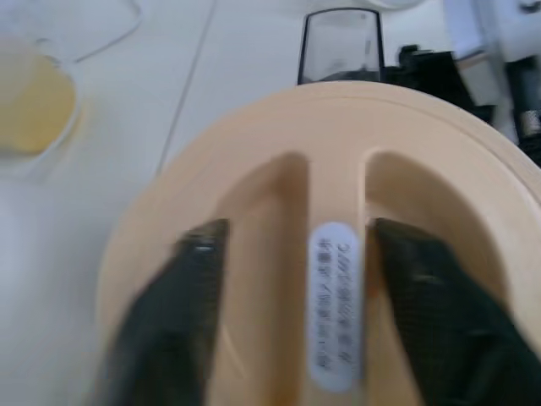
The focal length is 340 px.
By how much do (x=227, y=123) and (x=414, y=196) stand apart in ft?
0.224

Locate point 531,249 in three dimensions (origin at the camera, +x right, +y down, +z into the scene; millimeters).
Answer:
(75, 13, 95)

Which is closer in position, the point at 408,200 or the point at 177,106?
the point at 408,200

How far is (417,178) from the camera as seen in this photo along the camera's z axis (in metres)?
0.109

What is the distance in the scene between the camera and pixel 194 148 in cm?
11.4

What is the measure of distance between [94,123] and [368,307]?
0.325 m

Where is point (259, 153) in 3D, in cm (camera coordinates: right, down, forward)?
(-0.3, -1.7, 11.1)

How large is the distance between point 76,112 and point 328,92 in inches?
12.11

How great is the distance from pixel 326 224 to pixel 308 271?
0.015m

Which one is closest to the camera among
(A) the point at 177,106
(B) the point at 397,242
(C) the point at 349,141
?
(B) the point at 397,242

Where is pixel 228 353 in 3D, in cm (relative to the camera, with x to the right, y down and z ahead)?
(-1.3, 4.6, 10.2)

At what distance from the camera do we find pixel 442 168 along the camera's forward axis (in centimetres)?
10.5

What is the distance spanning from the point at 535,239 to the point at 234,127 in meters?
0.099

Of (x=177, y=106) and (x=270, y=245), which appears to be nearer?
(x=270, y=245)

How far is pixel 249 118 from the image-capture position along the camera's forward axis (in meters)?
0.116

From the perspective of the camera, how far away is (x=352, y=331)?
83 millimetres

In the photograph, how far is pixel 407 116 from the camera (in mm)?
112

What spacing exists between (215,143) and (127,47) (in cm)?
30.7

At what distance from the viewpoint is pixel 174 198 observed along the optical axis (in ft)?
0.356

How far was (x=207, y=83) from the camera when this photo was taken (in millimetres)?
331

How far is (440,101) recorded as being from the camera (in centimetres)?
11.4

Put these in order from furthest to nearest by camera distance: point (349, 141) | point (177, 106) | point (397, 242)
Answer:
point (177, 106)
point (349, 141)
point (397, 242)
